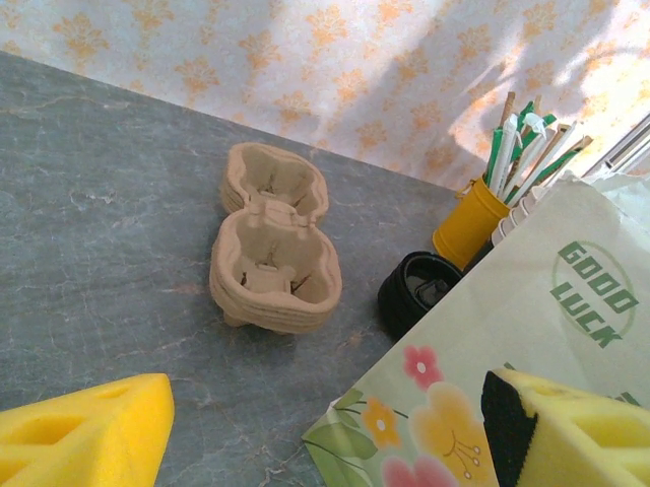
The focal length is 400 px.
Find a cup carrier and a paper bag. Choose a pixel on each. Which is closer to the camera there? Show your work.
Cup carrier: at (275, 259), depth ≈ 37.1 cm
Paper bag: at (528, 336), depth ≈ 15.6 cm
Compare the depths: 15.6 < 37.1
Closer to the camera: paper bag
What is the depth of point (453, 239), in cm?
55.1
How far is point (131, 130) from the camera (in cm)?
46.8
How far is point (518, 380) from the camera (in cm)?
8.2
